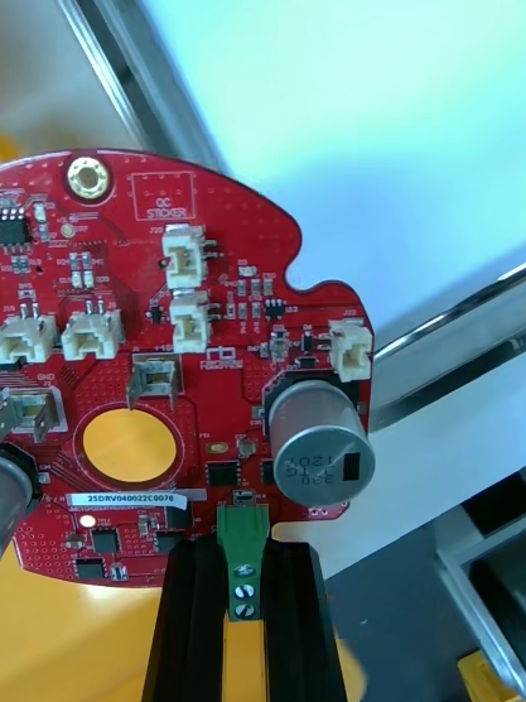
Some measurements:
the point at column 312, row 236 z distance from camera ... 21.8 cm
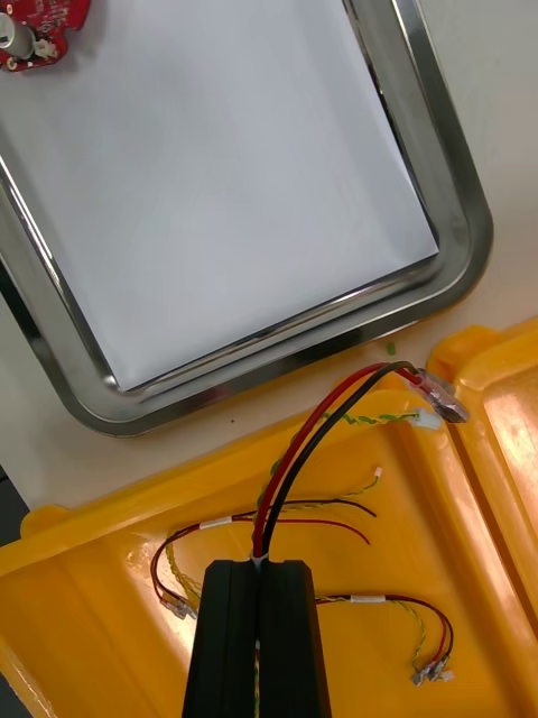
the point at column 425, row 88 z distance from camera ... 20.6 cm
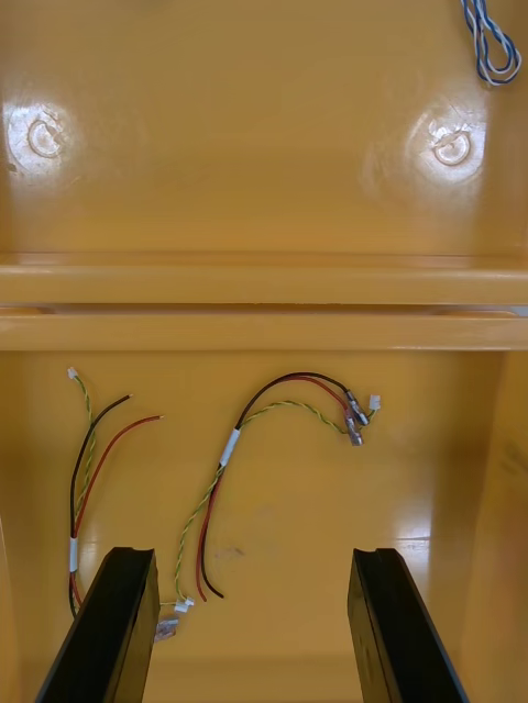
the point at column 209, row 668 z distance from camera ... 29.5 cm
